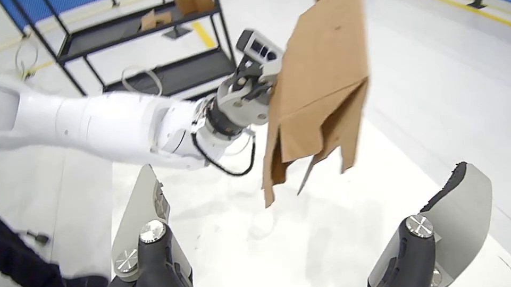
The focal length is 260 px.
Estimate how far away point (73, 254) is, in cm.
109.8
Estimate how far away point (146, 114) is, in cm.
34.9
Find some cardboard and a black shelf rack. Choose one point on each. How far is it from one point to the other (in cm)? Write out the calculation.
Cardboard: at (152, 19), depth ≈ 120.8 cm
Black shelf rack: at (197, 74), depth ≈ 137.3 cm
Offset in the image plane ≈ 27.1 cm
Depth offset = 137.3 - 120.8 = 16.5 cm
Straight-line distance = √(offset in the image plane² + depth offset²) = √(27.1² + 16.5²) = 31.7 cm
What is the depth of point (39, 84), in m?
2.067
